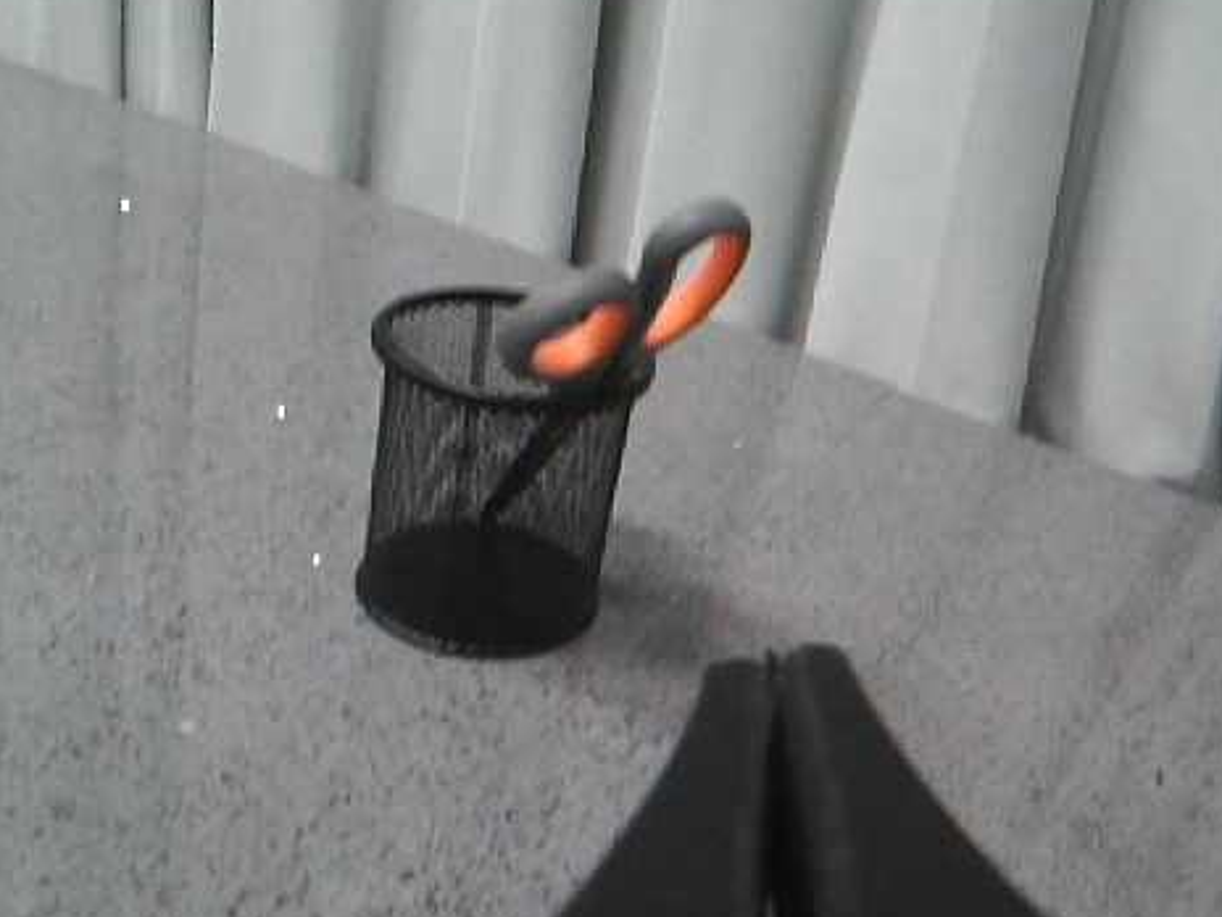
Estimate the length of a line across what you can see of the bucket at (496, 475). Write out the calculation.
Physical size ≈ 7.5 cm
Edges: (374, 465), (615, 481)
Size in pixels = sqrt((615 - 374)^2 + (481 - 465)^2) = 242 px
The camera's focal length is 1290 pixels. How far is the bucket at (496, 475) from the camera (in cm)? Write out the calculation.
Distance = focal length * physical size / size in pixels = 1290 * 7.5 / 242 = 40.0 cm
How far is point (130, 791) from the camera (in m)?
0.336
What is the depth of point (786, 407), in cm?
64.6
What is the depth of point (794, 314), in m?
0.745
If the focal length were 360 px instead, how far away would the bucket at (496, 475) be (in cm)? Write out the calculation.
Distance = focal length * physical size / size in pixels = 360 * 7.5 / 242 = 11.2 cm
